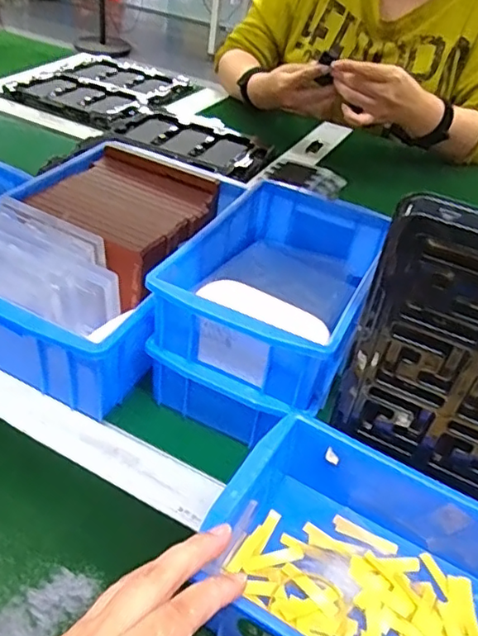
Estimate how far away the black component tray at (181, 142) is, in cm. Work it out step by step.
Opposite edges: (121, 120), (265, 166)
Actual span ≈ 21.5 cm
Span in the image = √((265 - 121)² + (166 - 120)²) = 151 px
Focal length ≈ 580 px
Distance = focal length × actual span / span in the image = 580 × 21.5 / 151 = 82.6 cm
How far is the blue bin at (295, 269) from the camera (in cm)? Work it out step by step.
Opposite edges: (147, 274), (343, 362)
Actual span ≈ 16.8 cm
Span in the image = √((343 - 147)² + (362 - 274)²) = 215 px
Distance = focal length × actual span / span in the image = 580 × 16.8 / 215 = 45.3 cm
